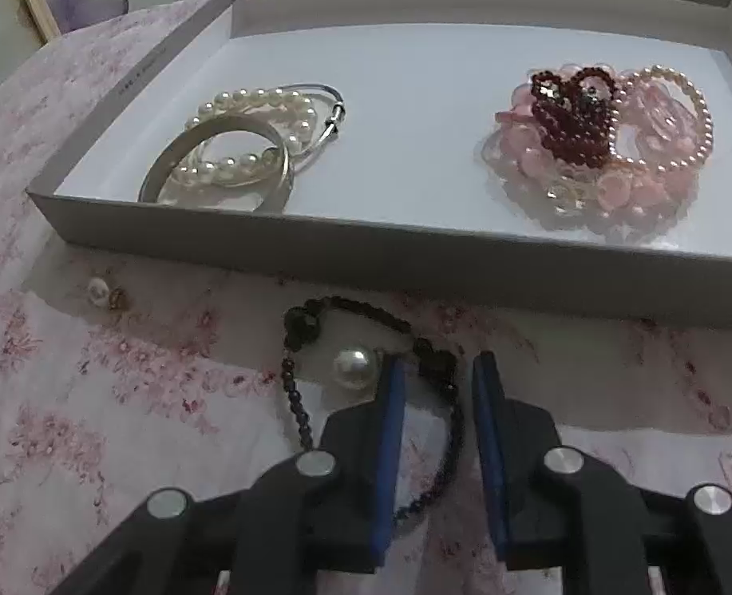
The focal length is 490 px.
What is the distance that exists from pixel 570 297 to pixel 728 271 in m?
0.043

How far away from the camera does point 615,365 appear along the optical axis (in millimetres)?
121

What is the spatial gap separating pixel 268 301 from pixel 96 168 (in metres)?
0.138

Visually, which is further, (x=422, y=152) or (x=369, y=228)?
(x=422, y=152)

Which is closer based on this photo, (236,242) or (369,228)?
(369,228)

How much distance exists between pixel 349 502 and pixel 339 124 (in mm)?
170

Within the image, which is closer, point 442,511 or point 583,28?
point 442,511

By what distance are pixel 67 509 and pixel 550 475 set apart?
15.0 cm

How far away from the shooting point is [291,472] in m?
0.077

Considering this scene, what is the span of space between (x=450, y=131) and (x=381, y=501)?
15.3 centimetres

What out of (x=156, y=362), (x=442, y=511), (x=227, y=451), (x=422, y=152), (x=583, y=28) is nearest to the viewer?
(x=442, y=511)

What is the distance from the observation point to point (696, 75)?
0.590 feet

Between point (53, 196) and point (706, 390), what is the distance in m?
0.240

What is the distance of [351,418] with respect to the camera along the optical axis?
0.096 m

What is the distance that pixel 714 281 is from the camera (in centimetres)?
9.9

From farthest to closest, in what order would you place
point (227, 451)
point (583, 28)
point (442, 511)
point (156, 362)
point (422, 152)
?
point (583, 28), point (422, 152), point (156, 362), point (227, 451), point (442, 511)

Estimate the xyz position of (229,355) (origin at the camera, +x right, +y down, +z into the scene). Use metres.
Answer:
(-0.044, 0.019, 0.152)

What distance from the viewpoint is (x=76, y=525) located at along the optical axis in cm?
12.8

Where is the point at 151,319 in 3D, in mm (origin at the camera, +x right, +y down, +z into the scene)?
(-79, 9, 168)

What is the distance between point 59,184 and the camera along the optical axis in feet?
0.648

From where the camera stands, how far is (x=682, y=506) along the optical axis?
5.9cm

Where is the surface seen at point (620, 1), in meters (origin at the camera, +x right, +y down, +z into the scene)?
(0.137, -0.163, 0.208)

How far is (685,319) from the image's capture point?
0.116m
